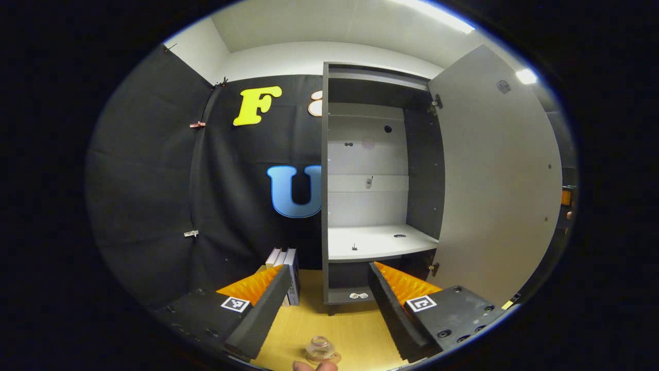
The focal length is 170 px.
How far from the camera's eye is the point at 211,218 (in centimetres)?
80.1

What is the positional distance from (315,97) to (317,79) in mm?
195

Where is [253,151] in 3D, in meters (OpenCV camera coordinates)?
(-0.420, -0.222, 0.827)

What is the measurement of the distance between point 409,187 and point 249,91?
112.5 centimetres

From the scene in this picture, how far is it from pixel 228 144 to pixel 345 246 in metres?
0.87

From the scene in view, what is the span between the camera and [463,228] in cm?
30.8

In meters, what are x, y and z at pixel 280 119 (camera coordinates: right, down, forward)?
(-0.276, -0.435, 0.840)

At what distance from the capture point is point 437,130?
427 millimetres

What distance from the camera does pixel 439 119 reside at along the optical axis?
0.40 m

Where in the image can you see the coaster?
(334, 356)

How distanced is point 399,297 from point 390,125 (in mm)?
765

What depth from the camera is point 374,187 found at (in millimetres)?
672

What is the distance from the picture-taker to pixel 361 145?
2.223 feet

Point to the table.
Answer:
[355, 330]

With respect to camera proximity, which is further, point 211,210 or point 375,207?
point 211,210

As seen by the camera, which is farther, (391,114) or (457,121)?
(391,114)

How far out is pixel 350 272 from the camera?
589 mm

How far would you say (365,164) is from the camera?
2.231ft

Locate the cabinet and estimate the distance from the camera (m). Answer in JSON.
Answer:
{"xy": [376, 180], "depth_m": 0.670}

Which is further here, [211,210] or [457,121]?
[211,210]
